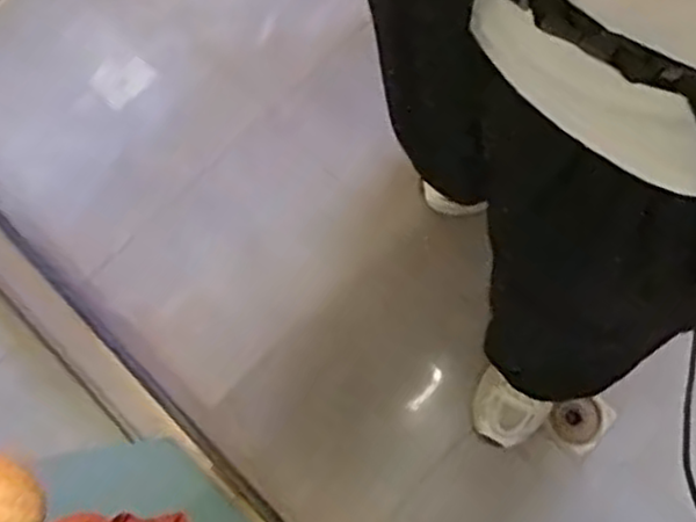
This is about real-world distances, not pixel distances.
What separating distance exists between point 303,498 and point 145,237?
499 mm

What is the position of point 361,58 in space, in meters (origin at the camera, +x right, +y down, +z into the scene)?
(0.024, -0.363, 1.396)

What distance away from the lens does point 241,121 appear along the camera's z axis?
140.1 cm

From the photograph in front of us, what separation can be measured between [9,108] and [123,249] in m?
0.334

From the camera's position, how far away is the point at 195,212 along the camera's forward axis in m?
1.390

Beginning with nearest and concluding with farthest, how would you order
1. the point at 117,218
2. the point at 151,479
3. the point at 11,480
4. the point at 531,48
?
the point at 531,48 → the point at 11,480 → the point at 151,479 → the point at 117,218

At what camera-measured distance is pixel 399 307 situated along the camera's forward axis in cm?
136.9

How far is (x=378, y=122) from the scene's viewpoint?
4.600 ft

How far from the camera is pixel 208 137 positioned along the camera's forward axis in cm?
140.0

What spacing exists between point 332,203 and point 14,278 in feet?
1.785

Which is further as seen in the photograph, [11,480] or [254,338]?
[254,338]

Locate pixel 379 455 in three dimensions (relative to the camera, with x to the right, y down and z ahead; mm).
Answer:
(53, 301, 1296)

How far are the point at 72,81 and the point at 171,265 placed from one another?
372mm

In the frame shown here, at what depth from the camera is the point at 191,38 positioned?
1394 millimetres

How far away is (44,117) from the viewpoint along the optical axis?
4.611ft

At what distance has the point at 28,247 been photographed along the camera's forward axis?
4.537 feet

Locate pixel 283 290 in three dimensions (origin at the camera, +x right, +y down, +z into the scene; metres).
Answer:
(-0.106, 0.045, 1.367)

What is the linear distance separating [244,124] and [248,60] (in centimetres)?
11.4

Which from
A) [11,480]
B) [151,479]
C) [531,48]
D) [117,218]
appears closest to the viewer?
[531,48]

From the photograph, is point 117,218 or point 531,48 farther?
point 117,218

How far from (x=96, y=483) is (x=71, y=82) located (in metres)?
0.669

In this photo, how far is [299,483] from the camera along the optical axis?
4.179 ft
